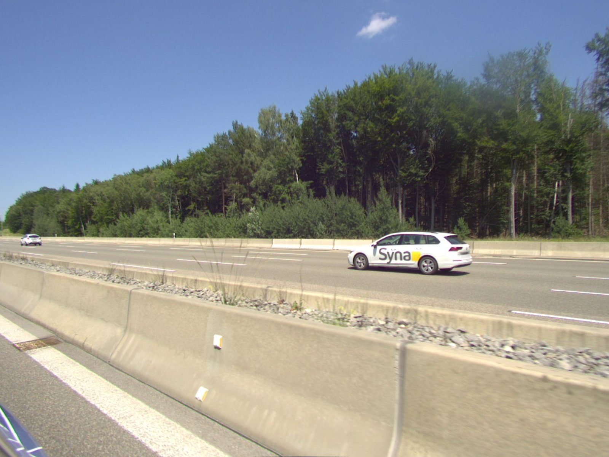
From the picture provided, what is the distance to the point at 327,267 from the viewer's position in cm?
1636

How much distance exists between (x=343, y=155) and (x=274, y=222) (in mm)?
22061

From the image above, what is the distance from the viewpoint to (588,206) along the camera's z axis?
169ft

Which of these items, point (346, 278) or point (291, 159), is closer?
point (346, 278)

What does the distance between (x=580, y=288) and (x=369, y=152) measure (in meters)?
54.3

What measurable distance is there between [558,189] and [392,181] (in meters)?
24.6

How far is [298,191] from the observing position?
64582mm

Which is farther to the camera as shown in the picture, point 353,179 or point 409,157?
point 353,179

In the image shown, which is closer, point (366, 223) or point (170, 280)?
point (170, 280)

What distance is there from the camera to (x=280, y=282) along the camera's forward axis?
11.5 metres

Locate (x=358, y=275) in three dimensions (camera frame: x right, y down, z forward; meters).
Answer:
(1.88, 1.60, 13.30)

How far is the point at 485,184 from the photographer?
189 feet

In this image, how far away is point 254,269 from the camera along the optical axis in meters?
15.9

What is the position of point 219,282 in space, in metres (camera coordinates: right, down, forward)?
(-2.57, 1.60, 11.52)

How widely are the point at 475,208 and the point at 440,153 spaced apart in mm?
10964

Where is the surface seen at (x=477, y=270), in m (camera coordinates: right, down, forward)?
(5.37, 1.27, 11.78)

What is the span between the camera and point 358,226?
48.9 meters

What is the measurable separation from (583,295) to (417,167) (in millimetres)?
49948

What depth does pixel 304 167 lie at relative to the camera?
2760 inches

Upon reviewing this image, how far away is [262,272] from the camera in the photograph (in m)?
14.6

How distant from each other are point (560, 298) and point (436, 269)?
4.58 meters

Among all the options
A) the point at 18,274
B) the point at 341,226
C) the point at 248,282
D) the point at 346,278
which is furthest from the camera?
the point at 341,226

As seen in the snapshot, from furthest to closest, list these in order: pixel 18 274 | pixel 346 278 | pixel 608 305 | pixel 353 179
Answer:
pixel 353 179, pixel 346 278, pixel 18 274, pixel 608 305
